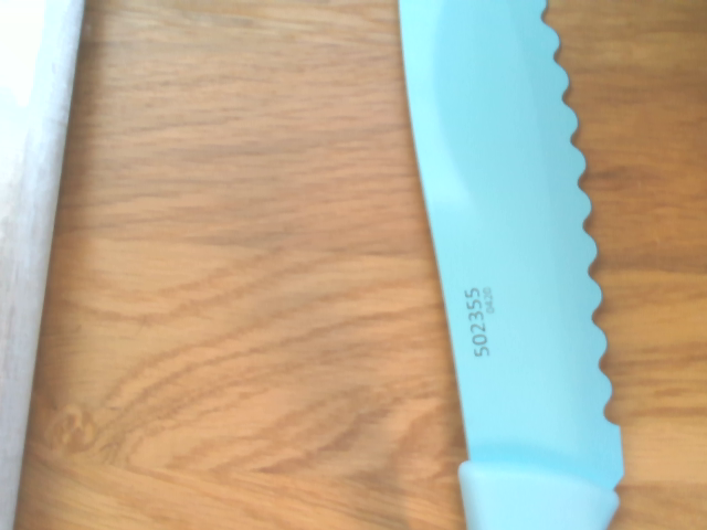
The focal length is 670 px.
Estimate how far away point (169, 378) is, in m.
0.143
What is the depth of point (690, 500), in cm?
14.3
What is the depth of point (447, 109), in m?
0.150
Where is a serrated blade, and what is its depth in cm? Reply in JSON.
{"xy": [508, 221], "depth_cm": 14.6}
